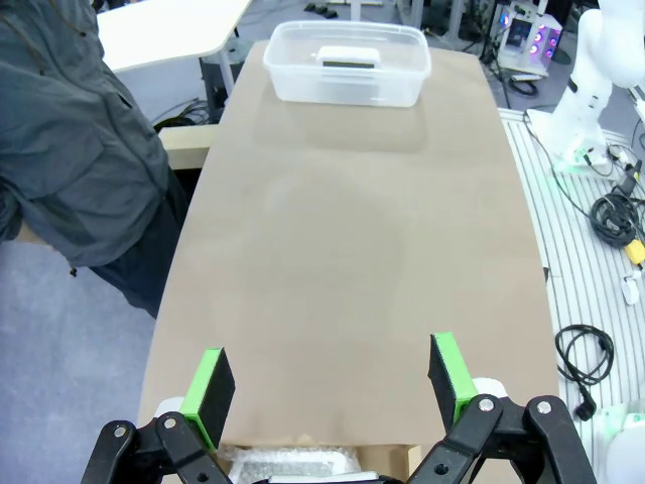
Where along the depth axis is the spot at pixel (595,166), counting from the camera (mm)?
799
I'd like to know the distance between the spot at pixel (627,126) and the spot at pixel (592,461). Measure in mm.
2679
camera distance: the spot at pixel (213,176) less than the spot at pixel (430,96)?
yes
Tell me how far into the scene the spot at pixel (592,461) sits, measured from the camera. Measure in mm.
473
